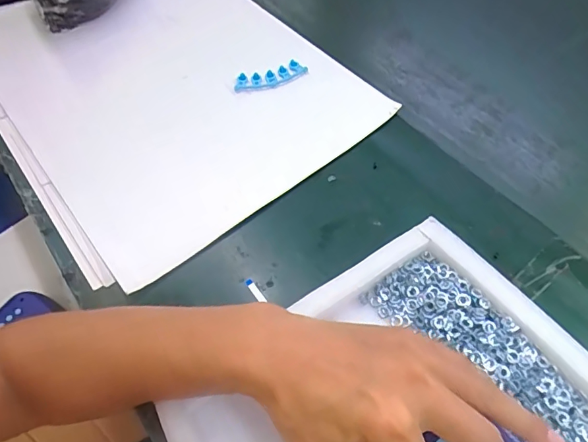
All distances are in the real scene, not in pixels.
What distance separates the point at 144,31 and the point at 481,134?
0.60m

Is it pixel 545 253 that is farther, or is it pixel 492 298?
pixel 545 253

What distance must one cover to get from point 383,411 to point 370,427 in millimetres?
11

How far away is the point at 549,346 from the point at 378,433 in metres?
0.19

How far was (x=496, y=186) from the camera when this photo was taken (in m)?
0.49

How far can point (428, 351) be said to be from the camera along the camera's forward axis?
0.28 m

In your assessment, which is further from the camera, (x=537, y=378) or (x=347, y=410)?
(x=537, y=378)

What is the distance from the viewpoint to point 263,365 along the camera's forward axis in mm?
284

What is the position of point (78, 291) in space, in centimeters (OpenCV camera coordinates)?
(-21.4, 7.0, 44.7)

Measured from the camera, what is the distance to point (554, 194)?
488 millimetres

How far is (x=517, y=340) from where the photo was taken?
359mm

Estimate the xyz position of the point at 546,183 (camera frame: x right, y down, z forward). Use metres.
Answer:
(0.279, -0.042, 0.497)

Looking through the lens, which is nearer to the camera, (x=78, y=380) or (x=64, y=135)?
(x=78, y=380)

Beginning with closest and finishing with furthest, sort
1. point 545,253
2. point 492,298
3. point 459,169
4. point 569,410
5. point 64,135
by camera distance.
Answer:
1. point 569,410
2. point 492,298
3. point 545,253
4. point 459,169
5. point 64,135

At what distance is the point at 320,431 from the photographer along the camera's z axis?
9.95 inches

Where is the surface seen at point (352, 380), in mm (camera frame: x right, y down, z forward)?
(33, 90, 255)

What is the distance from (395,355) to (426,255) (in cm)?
15.9

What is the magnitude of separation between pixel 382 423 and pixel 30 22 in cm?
77.5

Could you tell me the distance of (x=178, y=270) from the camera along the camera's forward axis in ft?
1.46

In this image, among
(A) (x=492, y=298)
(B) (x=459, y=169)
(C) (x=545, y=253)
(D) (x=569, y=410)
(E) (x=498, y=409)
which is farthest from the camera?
(B) (x=459, y=169)

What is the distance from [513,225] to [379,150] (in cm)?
15.9

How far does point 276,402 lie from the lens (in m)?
0.27

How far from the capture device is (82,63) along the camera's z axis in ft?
2.54
